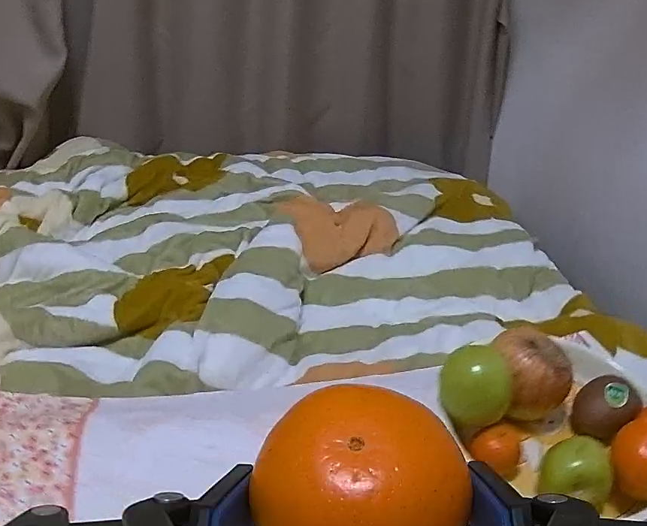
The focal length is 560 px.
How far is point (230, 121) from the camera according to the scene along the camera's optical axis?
57.06 inches

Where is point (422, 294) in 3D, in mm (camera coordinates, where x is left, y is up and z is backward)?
(-160, -51, -899)

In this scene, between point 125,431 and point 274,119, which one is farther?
point 274,119

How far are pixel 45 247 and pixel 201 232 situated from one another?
279mm

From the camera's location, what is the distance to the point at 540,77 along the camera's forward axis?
1.228 meters

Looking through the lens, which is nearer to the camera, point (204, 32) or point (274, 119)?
point (204, 32)

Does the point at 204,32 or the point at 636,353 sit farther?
the point at 204,32

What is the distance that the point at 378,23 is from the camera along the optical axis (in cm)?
137.8

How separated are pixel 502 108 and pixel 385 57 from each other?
1.108ft

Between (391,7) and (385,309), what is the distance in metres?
0.908

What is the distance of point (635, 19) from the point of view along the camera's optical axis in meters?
0.904

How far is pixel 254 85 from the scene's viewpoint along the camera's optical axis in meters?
1.405

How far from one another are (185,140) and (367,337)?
0.909 m

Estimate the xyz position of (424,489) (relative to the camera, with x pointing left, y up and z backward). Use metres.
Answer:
(-0.022, -0.050, -0.115)

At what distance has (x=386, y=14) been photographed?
4.526ft

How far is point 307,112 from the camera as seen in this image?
1.482 metres

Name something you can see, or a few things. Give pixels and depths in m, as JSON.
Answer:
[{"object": "orange", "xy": [359, 491], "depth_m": 0.113}]

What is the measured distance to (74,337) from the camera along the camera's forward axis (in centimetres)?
72.9
